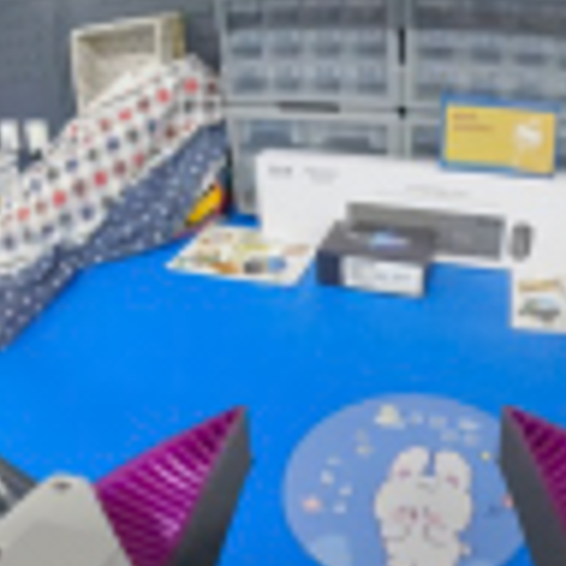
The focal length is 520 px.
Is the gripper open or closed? Open
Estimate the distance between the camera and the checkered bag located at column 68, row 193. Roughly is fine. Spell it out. Seventy-four centimetres.
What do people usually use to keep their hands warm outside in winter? Gloves or mittens
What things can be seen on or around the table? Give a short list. Patterned cloth, boxes, cards, round mat, plastic drawers
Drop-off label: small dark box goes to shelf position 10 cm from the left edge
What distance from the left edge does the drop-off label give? 10 cm
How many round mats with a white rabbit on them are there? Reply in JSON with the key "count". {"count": 1}
